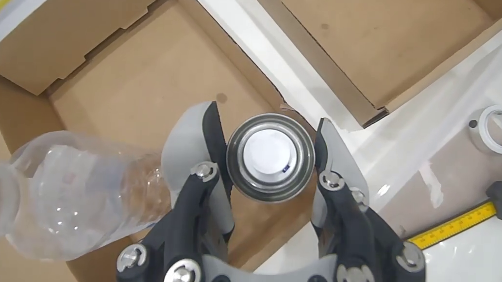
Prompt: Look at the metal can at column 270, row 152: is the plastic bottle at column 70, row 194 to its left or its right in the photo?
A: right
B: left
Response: B: left

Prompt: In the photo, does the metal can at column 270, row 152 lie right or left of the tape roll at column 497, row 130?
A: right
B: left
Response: B: left

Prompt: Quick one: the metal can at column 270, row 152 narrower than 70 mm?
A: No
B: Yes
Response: B: Yes

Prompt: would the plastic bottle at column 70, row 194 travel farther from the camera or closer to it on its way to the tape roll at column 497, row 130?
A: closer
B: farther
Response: B: farther

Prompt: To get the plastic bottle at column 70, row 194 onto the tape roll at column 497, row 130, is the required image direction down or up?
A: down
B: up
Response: B: up

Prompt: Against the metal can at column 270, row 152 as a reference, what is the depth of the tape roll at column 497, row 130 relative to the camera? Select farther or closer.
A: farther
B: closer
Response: A: farther

